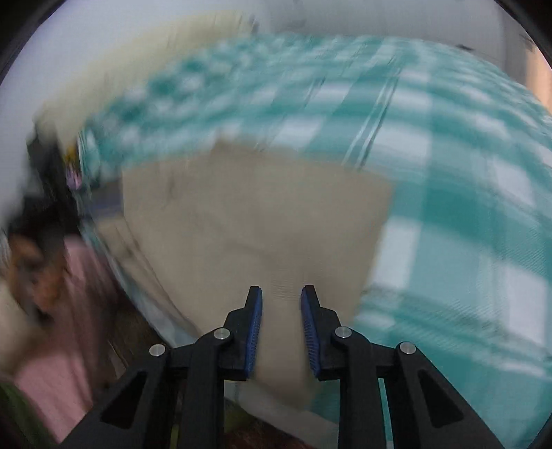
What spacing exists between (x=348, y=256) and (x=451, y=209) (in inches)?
5.00

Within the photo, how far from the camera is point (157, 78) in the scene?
64.6cm

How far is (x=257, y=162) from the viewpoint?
24.9 cm

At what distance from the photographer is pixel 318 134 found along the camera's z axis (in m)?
0.298

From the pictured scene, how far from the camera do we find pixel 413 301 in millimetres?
114

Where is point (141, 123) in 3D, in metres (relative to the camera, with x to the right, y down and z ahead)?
(-0.510, -0.393, 0.634)

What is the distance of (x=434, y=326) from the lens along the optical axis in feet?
0.324

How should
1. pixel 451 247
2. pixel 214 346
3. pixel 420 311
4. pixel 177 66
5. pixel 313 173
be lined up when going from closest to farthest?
pixel 214 346 < pixel 420 311 < pixel 451 247 < pixel 313 173 < pixel 177 66

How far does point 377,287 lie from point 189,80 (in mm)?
997

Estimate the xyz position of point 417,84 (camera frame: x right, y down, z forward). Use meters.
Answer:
(0.321, -0.331, 0.334)

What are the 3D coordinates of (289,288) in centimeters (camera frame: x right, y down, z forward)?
(0.9, 4.4, 14.2)

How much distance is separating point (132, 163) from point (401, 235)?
26.55 inches

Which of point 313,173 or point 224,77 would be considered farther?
point 224,77

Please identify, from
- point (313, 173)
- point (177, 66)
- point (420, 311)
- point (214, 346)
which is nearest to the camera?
point (214, 346)

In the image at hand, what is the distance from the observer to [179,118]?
60.7 centimetres

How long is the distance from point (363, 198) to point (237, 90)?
1.980 feet

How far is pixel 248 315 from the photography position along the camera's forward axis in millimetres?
92

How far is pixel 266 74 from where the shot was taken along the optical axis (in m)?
0.616

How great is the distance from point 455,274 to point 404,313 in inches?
2.22

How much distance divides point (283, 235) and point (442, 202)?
0.164 metres

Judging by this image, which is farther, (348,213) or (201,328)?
(348,213)

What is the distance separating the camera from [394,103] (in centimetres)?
30.1

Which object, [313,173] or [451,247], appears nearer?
[451,247]
